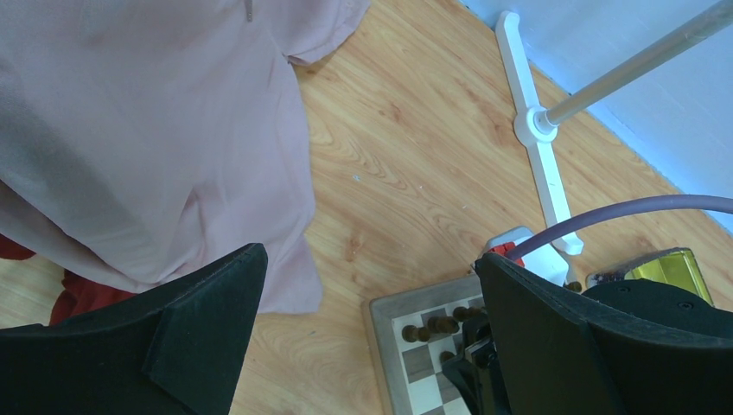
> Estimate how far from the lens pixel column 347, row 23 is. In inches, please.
18.0 inches
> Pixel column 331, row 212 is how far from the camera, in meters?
0.401 meters
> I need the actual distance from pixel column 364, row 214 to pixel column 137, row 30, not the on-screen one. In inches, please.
10.8 inches
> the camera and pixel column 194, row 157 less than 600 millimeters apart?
yes
